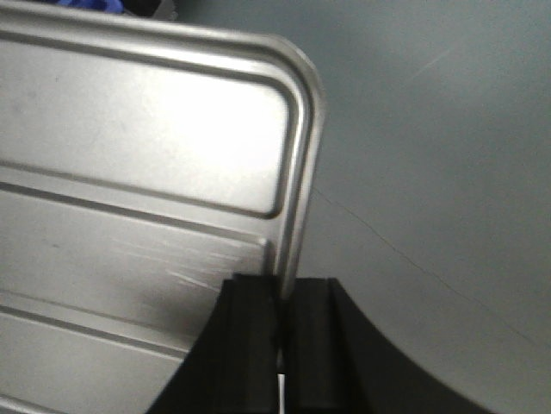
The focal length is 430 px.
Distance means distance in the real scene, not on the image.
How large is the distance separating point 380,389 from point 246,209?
0.06 meters

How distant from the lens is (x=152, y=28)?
4.24 inches

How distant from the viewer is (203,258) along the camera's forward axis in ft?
0.41

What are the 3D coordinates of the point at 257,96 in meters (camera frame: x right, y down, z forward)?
(-0.005, -0.025, 0.111)

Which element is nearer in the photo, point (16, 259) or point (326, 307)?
point (326, 307)

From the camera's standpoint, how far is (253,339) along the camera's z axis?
86mm

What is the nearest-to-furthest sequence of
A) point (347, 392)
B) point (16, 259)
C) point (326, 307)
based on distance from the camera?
point (347, 392) < point (326, 307) < point (16, 259)

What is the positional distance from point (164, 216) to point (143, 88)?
0.04 meters

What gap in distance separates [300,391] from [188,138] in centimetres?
7.0

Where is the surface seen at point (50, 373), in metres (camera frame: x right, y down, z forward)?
(-0.076, 0.062, 0.144)

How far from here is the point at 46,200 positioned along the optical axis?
0.13 meters

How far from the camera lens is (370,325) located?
91mm

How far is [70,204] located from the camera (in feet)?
0.42

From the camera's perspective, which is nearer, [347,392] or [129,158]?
[347,392]

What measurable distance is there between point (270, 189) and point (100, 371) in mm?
85

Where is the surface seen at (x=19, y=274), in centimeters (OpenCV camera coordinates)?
(-8.2, 2.7, 13.7)

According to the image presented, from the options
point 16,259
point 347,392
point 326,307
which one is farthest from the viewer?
point 16,259

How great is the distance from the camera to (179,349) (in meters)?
0.14

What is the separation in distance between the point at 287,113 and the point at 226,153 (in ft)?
0.07

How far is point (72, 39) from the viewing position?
0.11 metres

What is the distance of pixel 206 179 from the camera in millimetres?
118

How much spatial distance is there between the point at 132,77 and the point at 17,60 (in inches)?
1.29

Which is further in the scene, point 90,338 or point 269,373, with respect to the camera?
point 90,338
